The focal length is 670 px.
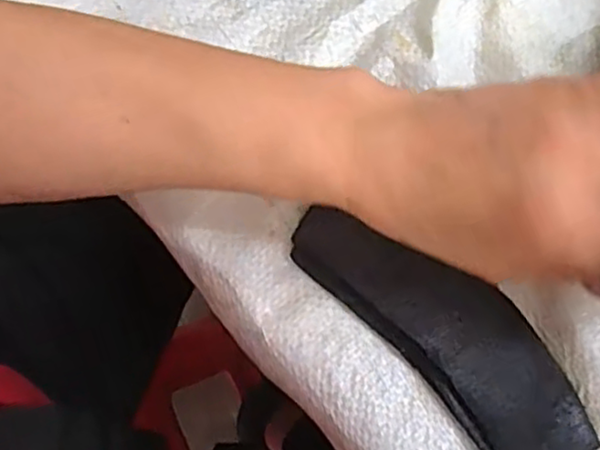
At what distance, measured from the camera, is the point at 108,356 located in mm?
421

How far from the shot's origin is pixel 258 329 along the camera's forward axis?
0.301 metres

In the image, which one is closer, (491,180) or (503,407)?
(491,180)

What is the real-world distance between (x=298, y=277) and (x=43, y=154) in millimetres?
119

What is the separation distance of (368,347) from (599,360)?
0.094m

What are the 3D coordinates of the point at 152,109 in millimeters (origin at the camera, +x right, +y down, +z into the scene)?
(-49, -39, 226)

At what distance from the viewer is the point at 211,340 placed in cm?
78.9

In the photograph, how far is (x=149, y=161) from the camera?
0.770 feet

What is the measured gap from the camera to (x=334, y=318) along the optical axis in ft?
0.963

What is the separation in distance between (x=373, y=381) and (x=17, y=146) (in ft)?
0.544

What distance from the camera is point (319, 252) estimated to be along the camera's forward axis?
29.2 centimetres

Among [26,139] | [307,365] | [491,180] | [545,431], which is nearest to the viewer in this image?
[491,180]

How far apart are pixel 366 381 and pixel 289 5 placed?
18.5cm

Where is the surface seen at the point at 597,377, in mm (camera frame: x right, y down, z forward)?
(120, 61, 269)

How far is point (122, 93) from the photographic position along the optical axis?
22.2 centimetres

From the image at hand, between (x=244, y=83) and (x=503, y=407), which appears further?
(x=503, y=407)

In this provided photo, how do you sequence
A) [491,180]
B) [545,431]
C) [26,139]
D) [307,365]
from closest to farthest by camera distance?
[491,180], [26,139], [545,431], [307,365]

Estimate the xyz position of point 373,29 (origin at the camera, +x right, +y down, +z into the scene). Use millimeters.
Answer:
(37, -98, 325)

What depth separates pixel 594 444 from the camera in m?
0.264

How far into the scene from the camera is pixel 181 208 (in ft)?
1.027

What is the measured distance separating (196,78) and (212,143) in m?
0.024

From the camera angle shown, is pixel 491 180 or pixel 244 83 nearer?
pixel 491 180

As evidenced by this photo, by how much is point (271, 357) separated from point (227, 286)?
0.121 feet
